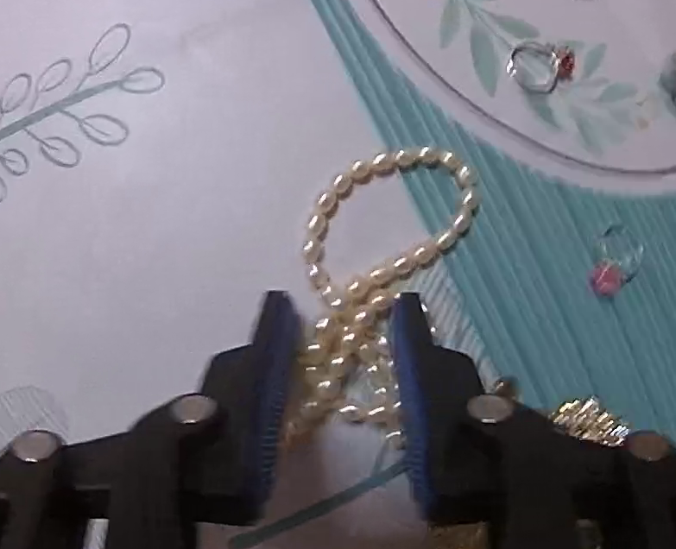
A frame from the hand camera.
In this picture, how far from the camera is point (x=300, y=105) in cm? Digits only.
13.9

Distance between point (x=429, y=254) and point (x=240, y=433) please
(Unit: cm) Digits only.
7.5

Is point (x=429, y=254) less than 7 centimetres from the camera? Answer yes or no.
No

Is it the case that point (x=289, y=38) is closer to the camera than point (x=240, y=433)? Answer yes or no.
No

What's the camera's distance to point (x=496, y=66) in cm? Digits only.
14.6

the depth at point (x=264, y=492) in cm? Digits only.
7.7

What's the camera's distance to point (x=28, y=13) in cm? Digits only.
13.2

